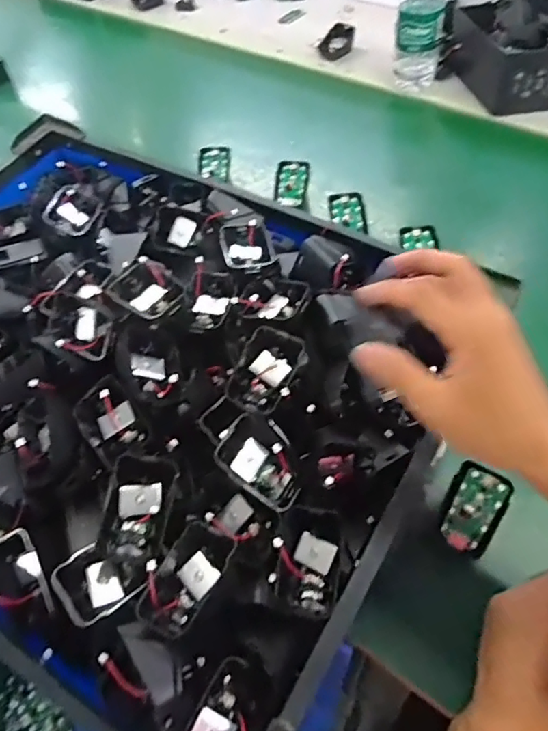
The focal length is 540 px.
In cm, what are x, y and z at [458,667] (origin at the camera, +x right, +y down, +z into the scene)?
(14.3, 23.3, 43.7)

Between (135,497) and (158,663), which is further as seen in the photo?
(135,497)

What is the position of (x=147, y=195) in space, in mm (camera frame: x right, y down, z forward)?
(-153, -208, 650)

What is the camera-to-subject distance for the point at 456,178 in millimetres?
825

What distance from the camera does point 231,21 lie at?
1.018 metres

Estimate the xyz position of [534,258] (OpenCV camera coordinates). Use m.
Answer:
(0.391, -0.161, 0.801)

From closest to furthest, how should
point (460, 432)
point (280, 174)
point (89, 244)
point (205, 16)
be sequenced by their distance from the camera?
point (460, 432) < point (89, 244) < point (280, 174) < point (205, 16)

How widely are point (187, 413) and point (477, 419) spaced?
0.228 meters

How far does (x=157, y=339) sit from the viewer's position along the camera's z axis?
1.498 feet

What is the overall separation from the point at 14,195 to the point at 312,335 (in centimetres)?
43.7

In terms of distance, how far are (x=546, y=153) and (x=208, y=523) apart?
2.246ft

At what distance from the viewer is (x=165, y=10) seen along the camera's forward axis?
1.110 m

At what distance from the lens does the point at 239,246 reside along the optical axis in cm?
52.9

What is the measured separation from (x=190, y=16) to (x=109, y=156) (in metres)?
0.598

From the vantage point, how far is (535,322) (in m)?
0.820

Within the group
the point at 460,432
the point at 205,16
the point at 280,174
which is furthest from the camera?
the point at 205,16

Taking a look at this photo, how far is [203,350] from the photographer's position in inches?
18.58

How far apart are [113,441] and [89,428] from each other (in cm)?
2.2

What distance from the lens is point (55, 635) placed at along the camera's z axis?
1.354 ft

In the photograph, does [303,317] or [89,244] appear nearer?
[303,317]

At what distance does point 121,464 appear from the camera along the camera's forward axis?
1.267 feet

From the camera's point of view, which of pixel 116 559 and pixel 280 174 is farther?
pixel 280 174

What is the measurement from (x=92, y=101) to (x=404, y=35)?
1516mm
